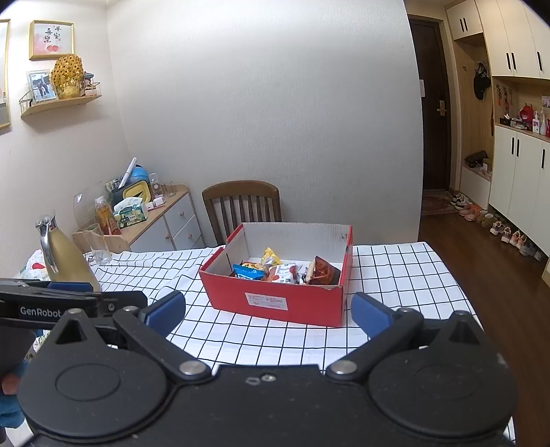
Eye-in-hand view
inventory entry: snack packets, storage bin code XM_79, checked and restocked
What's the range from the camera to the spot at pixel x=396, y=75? 37.3 inches
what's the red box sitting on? a table with a white grid-patterned cloth
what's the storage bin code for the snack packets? the storage bin code is XM_79.
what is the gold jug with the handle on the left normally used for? holding and pouring drinks
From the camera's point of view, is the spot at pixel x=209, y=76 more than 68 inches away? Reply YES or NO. NO
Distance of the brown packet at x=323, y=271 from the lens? 20.6 inches
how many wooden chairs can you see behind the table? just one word one
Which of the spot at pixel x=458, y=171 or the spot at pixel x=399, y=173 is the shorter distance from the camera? the spot at pixel x=399, y=173
